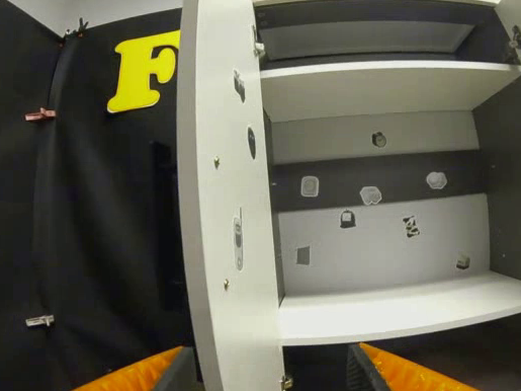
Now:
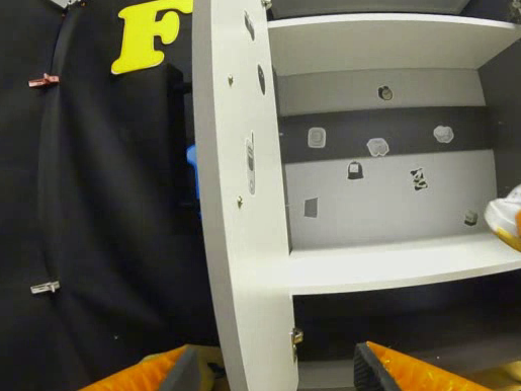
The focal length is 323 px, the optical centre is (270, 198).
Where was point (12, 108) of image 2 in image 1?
[9, 142]
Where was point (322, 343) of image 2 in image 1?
[312, 387]
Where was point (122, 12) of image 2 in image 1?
[119, 46]
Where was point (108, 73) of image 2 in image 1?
[104, 111]
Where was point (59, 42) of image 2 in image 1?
[56, 74]
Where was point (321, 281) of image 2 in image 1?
[311, 331]
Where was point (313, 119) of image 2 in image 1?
[306, 167]
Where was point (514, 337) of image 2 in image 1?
[503, 375]
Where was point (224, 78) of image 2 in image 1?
[208, 161]
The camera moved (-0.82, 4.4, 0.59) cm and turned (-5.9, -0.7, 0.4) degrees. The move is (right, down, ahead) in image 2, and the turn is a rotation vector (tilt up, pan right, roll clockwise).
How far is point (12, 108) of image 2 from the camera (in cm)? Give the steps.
In image 1: (9, 142)
Lens distortion: too large to triangulate
Depth by eye ≈ 73.4 cm
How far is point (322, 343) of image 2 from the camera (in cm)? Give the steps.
In image 1: (312, 387)
Lens distortion: too large to triangulate
Depth by eye ≈ 56.0 cm
